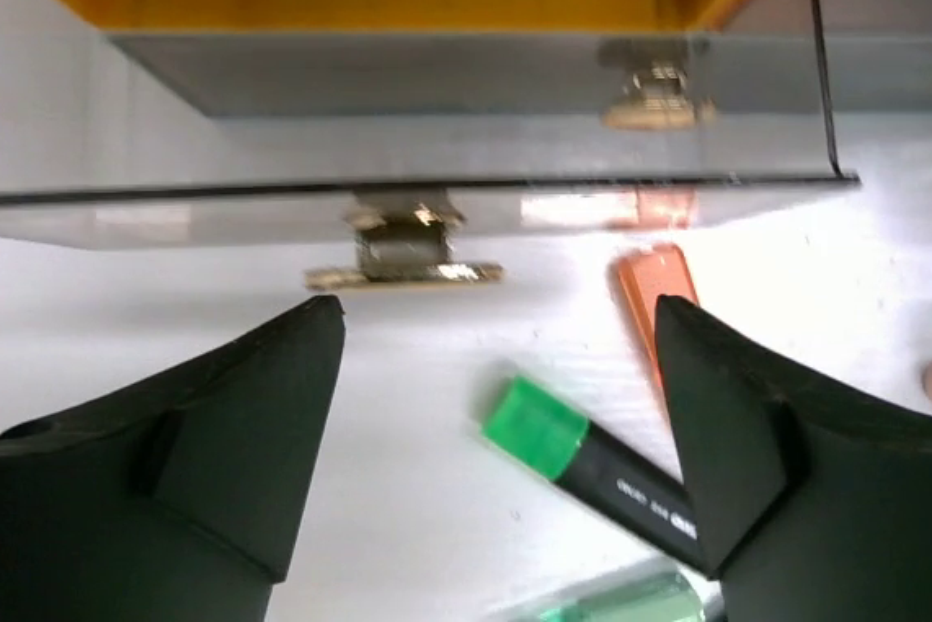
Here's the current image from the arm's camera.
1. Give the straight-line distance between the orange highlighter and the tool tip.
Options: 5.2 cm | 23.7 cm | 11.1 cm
11.1 cm
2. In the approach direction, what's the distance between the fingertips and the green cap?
1.1 cm.
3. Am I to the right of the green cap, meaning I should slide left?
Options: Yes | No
No
